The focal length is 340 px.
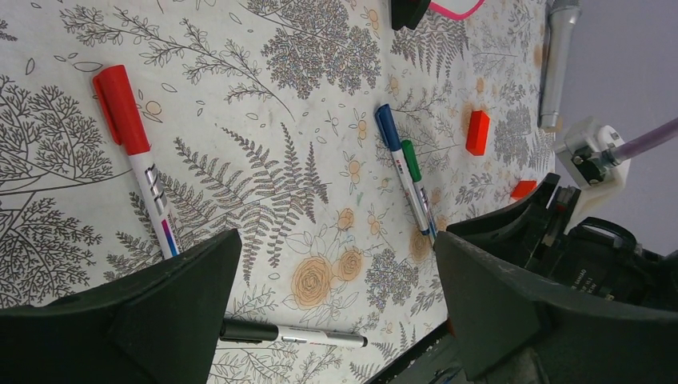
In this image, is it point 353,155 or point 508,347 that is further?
point 353,155

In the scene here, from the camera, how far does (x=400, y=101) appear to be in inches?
12.96

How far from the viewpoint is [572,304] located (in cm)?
7.2

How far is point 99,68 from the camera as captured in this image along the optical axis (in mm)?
164

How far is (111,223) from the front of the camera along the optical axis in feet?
0.559

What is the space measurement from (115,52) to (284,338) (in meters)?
0.196

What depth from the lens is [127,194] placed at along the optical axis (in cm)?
17.5

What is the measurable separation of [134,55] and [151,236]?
0.308 ft

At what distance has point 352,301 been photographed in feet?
0.971

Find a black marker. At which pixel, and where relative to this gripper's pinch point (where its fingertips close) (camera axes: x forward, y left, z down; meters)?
(297, 334), offset (0.095, 0.029, 0.080)

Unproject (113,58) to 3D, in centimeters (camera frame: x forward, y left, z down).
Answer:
(16.7, 11.2, -6.7)

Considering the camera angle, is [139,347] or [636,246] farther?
[636,246]

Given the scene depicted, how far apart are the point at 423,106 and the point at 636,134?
0.518 m

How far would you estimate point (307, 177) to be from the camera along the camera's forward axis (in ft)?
0.836

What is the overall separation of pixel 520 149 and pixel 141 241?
21.81 inches

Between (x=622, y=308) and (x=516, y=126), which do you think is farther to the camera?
(x=516, y=126)

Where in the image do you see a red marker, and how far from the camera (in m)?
(132, 140), 0.167 m

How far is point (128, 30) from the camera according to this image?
17.1 cm

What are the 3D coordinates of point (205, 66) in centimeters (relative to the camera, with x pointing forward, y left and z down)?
(19.9, 7.9, -7.5)
